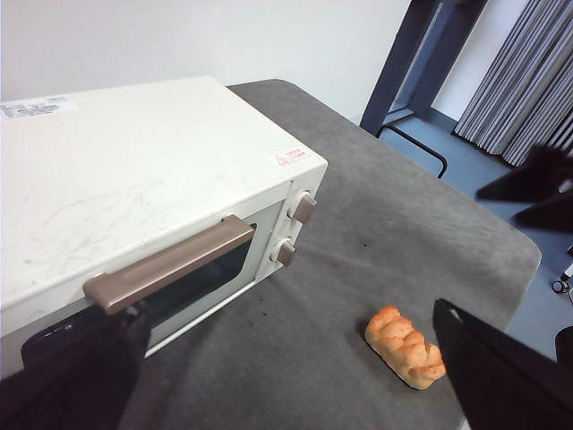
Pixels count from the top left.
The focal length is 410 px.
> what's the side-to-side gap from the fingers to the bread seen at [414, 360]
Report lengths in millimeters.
right by 144 millimetres
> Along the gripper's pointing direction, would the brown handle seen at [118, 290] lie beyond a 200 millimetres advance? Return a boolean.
false
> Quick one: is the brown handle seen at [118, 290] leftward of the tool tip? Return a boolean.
true
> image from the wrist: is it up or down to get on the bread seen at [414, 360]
down
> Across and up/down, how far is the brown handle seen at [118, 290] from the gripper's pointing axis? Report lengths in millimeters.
left by 115 millimetres, then down by 69 millimetres
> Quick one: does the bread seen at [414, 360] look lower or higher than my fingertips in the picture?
lower
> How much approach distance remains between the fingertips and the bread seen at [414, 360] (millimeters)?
291 millimetres
